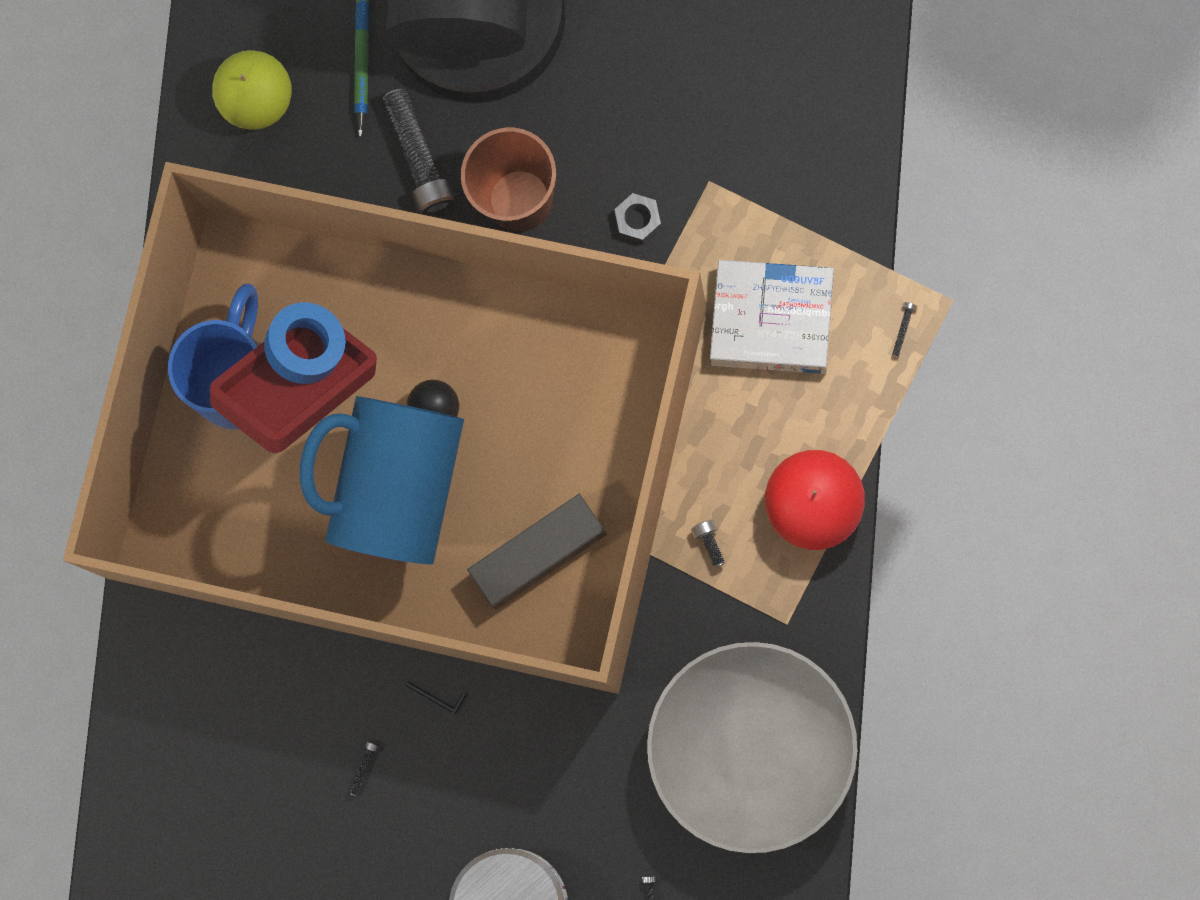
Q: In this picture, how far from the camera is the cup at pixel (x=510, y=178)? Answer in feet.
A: roughly 6.6 ft
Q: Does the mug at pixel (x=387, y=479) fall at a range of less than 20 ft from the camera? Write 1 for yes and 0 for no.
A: 1
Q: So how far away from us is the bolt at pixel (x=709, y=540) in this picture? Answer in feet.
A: roughly 6.4 ft
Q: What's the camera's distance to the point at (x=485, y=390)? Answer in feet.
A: roughly 6.6 ft
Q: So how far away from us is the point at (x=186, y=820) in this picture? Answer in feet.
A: roughly 6.5 ft
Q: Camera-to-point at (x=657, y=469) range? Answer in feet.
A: roughly 6.2 ft
